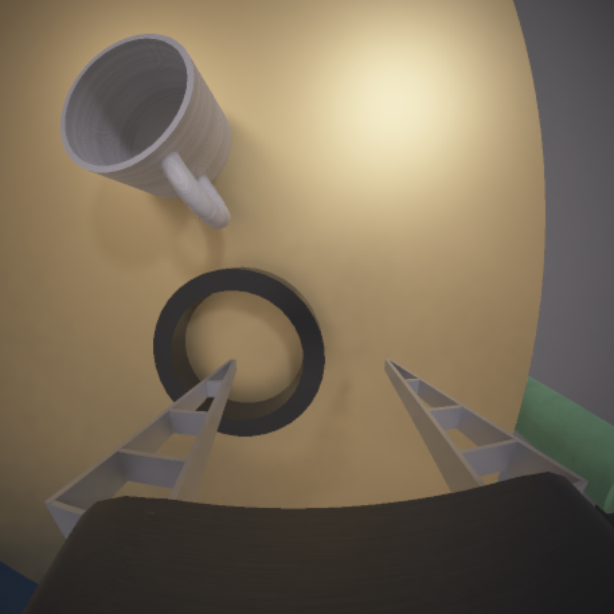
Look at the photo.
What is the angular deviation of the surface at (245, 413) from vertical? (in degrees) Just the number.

1

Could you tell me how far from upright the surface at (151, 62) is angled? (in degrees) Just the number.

0

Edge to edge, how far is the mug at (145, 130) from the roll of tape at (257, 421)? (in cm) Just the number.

2.3

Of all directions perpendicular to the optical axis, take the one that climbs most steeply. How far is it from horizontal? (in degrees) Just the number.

9

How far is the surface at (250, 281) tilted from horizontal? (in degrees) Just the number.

0

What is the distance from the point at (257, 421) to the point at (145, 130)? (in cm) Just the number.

19.6

